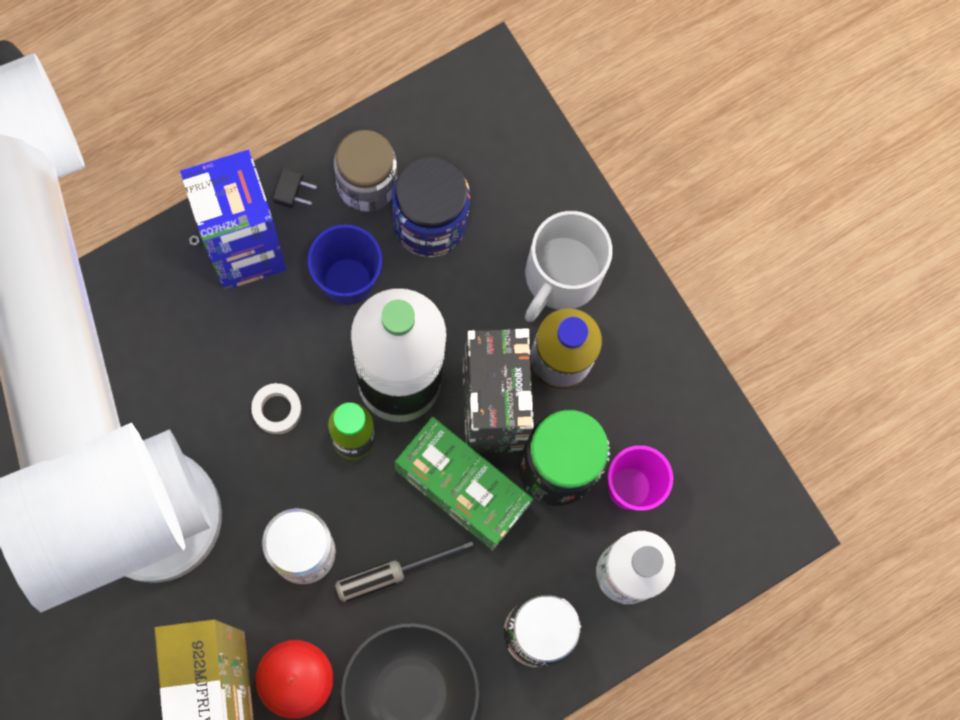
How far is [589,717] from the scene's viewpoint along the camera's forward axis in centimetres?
254.2

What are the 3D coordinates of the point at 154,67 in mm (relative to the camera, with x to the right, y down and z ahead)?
(-538, -483, 2720)

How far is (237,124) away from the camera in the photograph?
2.707 m

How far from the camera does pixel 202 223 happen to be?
5.200 ft

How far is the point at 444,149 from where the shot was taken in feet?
5.953

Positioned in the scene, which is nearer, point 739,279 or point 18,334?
point 18,334

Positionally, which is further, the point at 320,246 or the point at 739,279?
the point at 739,279

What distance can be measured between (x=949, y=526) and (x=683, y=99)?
821 mm

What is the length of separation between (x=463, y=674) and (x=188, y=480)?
0.351m

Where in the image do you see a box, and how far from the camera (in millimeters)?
(462, 483), 1673 millimeters

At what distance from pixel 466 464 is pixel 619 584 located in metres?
0.198

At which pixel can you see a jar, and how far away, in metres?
[563, 457], 1.602 metres

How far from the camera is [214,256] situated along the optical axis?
1640mm

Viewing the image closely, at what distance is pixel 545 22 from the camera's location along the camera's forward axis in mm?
2767

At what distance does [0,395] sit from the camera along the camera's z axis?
1.738m

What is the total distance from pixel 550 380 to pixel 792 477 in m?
0.281

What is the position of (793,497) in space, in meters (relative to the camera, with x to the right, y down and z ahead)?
(0.334, 0.147, 1.754)

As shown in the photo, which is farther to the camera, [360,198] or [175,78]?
[175,78]

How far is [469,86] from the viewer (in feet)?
6.005
